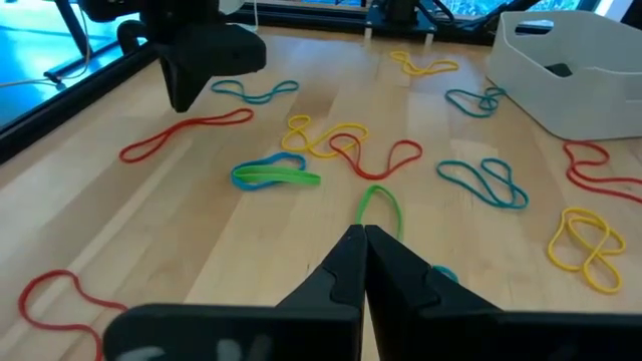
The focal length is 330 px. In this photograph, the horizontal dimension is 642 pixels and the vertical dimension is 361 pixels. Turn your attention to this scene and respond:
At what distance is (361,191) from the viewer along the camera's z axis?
0.292 meters

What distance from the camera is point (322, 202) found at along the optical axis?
0.280 meters

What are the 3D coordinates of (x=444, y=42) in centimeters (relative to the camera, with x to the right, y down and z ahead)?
(21.4, -25.0, 57.1)

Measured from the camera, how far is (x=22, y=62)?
8.436 feet

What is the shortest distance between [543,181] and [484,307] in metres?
0.308

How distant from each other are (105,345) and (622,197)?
1.283 ft

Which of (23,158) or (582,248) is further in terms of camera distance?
(23,158)

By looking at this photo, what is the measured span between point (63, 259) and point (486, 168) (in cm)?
36.4

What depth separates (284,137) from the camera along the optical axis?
0.346 meters

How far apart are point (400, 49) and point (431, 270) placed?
1.768 ft

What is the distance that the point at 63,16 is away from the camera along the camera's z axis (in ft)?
8.104

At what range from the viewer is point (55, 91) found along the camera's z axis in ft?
7.285

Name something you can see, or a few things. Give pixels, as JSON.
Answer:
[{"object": "green band", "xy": [381, 205]}]

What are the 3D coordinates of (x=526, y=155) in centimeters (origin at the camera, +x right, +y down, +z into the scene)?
(21.0, -2.9, 33.5)

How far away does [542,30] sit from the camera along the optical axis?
0.460 m

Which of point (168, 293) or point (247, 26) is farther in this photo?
point (247, 26)

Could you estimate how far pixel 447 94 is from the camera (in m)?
0.428

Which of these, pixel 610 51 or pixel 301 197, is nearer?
pixel 301 197
